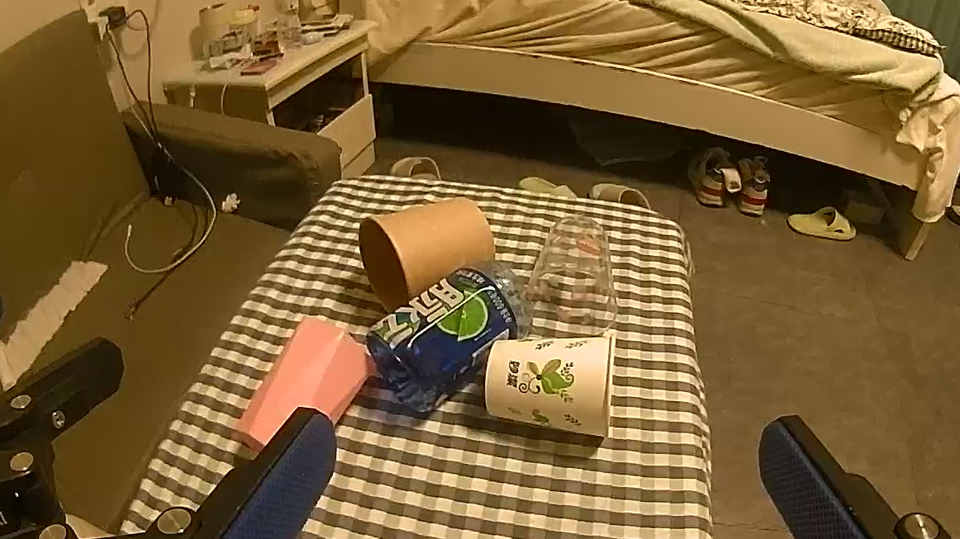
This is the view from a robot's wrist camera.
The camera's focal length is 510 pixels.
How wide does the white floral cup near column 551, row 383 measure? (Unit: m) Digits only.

0.08

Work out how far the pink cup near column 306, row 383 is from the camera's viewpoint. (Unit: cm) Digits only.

29

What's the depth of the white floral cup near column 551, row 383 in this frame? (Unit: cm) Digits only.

31

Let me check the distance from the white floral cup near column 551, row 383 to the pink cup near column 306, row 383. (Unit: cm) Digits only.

16

